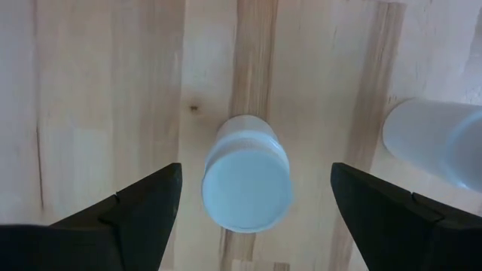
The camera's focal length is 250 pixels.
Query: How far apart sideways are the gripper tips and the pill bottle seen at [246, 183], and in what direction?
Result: About 0.8cm left, I think.
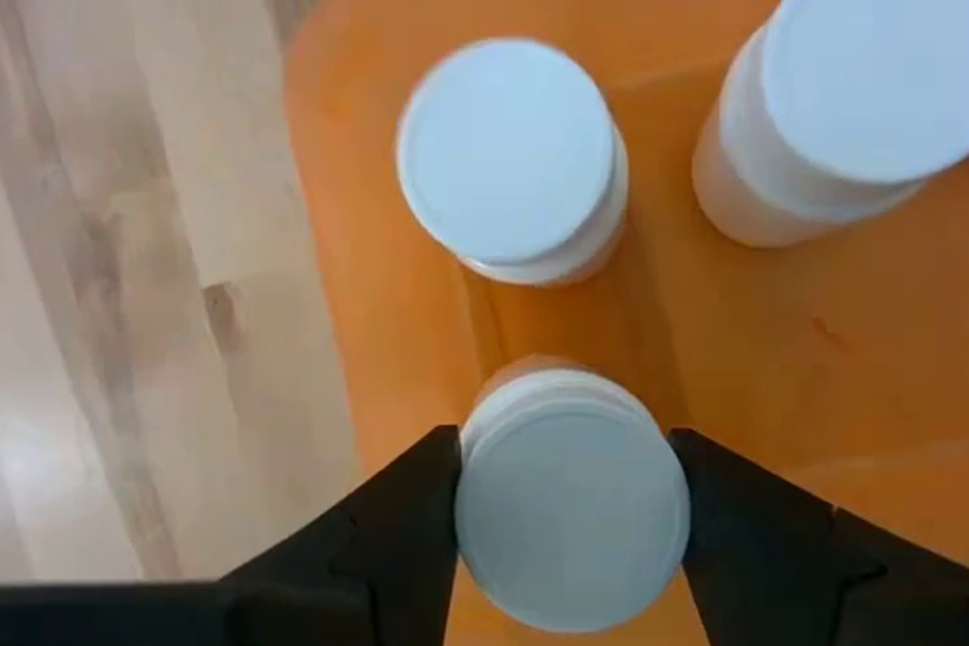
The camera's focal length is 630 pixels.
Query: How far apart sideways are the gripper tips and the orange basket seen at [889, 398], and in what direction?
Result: About 9.2cm right, I think.
